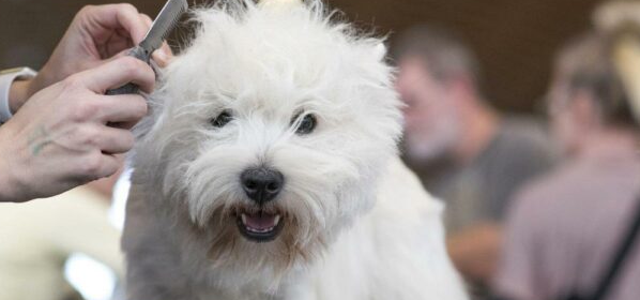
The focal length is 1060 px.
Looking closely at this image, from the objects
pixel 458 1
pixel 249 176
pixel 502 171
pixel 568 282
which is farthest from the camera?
pixel 458 1

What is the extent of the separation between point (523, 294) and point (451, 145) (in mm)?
856

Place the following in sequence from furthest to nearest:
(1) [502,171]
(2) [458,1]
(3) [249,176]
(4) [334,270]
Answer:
1. (2) [458,1]
2. (1) [502,171]
3. (4) [334,270]
4. (3) [249,176]

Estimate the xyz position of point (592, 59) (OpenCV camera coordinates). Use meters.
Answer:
(0.68, -0.23, 2.68)

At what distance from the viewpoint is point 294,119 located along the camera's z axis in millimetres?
1387

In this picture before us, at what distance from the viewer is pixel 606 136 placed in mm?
2643

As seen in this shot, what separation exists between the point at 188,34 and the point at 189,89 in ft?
0.43

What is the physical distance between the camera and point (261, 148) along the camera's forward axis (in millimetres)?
1325

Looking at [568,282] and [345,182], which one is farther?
[568,282]

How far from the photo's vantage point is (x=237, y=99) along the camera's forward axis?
135 cm

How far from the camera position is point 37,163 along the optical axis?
115cm

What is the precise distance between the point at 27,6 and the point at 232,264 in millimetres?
2421

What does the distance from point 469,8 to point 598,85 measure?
10.6ft

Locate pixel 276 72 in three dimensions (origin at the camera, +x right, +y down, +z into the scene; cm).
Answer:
(-6, -10, 135)

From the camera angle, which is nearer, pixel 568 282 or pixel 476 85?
pixel 568 282

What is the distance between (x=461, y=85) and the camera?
11.2 feet

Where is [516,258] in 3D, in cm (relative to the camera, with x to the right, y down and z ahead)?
(48, 27, 262)

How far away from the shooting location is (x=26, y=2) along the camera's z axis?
3538mm

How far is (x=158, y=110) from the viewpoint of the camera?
140 cm

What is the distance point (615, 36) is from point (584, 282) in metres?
0.72

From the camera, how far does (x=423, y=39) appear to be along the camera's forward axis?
3.42 m

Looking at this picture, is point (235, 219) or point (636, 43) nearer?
point (235, 219)

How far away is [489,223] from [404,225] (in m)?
1.58
